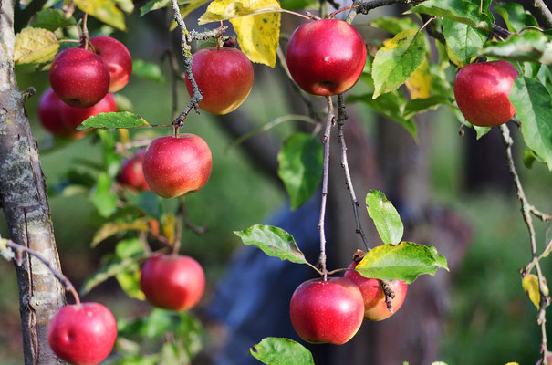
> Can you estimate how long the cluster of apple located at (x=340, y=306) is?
4.2 inches
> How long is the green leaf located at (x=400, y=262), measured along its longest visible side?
3.1 inches
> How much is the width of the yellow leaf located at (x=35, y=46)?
1.5 inches
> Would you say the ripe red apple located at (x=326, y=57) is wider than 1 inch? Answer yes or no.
yes
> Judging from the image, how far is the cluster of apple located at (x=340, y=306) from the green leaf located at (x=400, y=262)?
2.6 inches
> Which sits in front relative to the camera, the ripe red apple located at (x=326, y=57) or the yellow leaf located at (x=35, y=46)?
the ripe red apple
